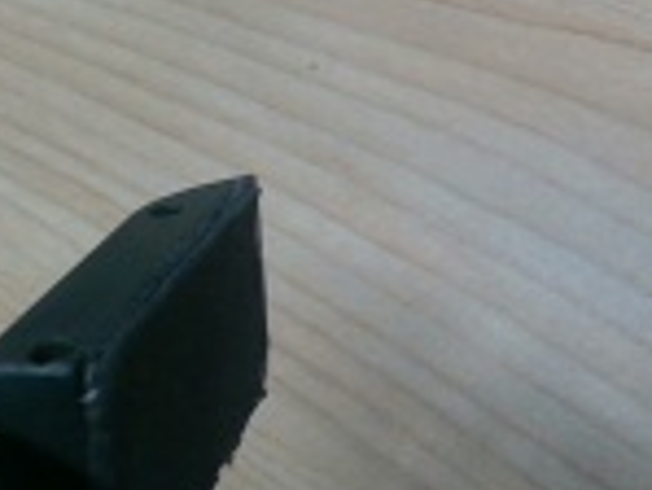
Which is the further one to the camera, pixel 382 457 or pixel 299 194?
pixel 299 194

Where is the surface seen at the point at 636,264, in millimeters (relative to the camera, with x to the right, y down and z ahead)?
(45, 3, 132)

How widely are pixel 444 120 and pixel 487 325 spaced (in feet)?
0.129

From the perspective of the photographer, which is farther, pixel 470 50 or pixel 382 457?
pixel 470 50

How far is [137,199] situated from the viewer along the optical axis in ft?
0.546

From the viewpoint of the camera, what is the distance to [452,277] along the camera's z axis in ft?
0.461

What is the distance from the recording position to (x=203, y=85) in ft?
0.581

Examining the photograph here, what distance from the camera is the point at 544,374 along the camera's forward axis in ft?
0.420

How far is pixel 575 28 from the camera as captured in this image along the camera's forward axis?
0.159m

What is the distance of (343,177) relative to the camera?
0.156 metres

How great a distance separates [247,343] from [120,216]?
0.243 ft

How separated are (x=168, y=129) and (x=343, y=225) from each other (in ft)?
0.133

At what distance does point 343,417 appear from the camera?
134mm

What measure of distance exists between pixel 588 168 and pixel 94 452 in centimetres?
9.6

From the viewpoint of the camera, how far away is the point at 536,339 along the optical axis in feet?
0.430

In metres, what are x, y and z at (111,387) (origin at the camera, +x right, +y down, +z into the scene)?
(-0.014, 0.010, 0.069)

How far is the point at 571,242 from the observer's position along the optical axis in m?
0.137

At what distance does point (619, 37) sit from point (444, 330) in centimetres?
6.1

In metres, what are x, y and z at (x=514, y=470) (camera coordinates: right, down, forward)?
(0.025, 0.029, 0.123)
